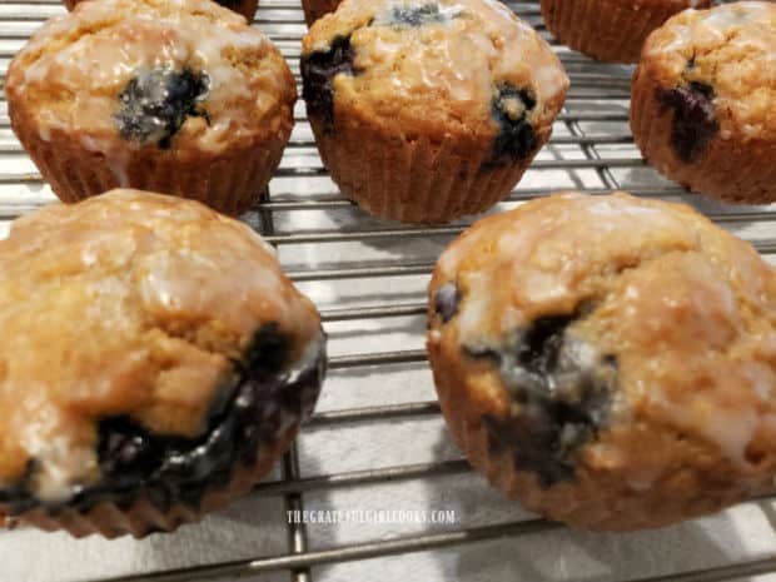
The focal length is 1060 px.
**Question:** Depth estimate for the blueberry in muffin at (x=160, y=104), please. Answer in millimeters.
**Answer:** 256

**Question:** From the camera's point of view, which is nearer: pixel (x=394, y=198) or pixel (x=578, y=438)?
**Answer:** pixel (x=578, y=438)

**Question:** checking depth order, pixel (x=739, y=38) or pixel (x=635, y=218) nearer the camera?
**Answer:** pixel (x=635, y=218)

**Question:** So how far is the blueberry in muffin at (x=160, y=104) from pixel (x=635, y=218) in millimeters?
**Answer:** 116

